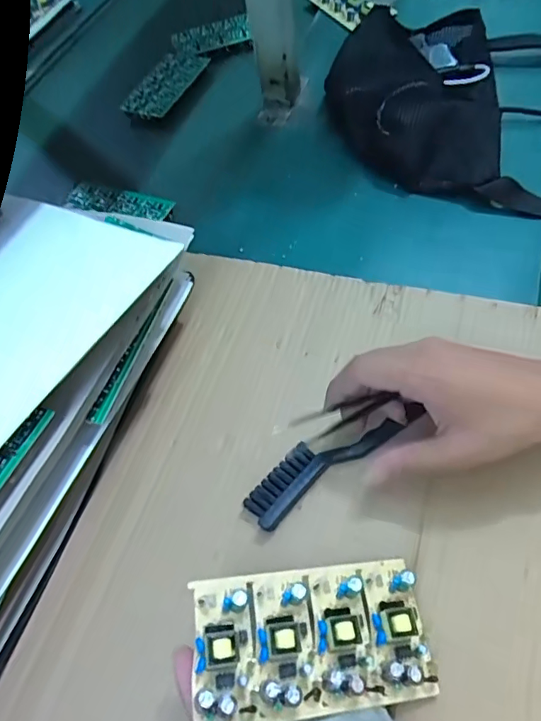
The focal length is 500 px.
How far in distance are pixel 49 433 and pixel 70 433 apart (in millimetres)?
16

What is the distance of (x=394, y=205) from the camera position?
51.5 centimetres

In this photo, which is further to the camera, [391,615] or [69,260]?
[69,260]

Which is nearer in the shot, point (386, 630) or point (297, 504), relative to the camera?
point (386, 630)

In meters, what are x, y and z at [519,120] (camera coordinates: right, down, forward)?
(0.263, -0.254, 0.530)

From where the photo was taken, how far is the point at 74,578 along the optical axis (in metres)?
0.357

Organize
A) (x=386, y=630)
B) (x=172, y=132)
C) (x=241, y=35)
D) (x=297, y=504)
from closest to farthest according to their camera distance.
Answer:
(x=386, y=630) < (x=297, y=504) < (x=172, y=132) < (x=241, y=35)

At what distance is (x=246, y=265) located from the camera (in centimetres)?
48.1

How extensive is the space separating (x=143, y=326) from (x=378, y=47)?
0.380 meters

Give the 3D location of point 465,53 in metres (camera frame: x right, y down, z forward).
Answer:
(0.229, -0.361, 0.590)

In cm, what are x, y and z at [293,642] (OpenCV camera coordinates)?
(1.2, 15.1, 26.9)

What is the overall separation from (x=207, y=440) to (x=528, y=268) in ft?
1.171

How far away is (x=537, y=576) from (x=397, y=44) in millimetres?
516

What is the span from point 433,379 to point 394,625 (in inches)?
5.68

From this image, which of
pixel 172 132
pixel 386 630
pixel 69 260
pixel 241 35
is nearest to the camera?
pixel 386 630

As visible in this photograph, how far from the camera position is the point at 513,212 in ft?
1.545

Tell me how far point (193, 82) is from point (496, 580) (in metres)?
0.666

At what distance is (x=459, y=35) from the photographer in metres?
0.567

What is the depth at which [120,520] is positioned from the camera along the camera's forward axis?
1.231 ft

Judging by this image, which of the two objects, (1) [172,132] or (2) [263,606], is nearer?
(2) [263,606]

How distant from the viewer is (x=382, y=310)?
0.434 metres

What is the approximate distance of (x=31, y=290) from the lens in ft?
1.317

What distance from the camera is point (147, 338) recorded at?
40.2 centimetres
